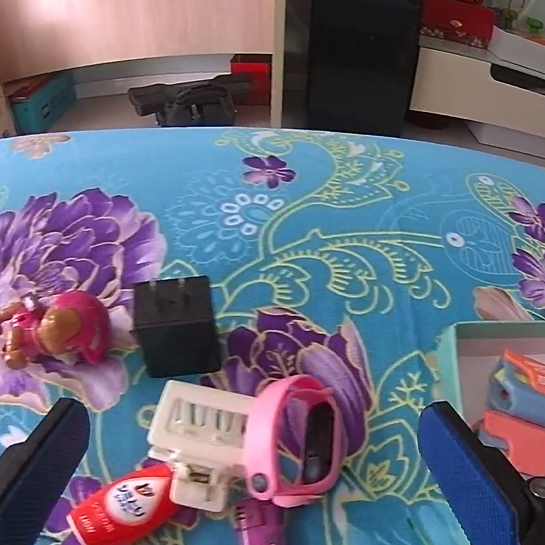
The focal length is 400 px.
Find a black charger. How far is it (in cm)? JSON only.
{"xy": [176, 325], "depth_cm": 17.3}
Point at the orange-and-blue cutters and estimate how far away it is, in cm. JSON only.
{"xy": [543, 412], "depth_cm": 15.6}
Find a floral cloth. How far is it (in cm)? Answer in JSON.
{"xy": [308, 231], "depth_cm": 27.2}
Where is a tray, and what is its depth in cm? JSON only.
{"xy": [450, 367], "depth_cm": 18.0}
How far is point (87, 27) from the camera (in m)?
1.11
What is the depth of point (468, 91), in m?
1.04
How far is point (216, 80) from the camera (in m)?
1.21
